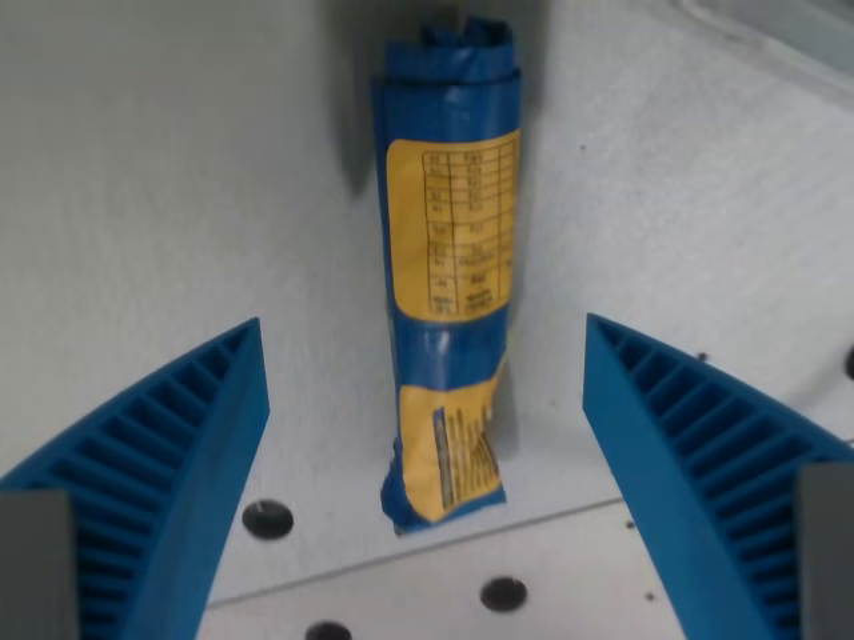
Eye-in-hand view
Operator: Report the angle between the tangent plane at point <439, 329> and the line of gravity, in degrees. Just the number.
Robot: 80
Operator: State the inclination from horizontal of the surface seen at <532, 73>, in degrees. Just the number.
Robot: 0
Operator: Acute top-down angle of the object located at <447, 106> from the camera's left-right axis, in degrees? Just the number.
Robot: 89
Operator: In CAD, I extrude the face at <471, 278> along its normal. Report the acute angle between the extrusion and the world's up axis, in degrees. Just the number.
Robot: 13
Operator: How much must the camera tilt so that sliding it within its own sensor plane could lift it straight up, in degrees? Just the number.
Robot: 63
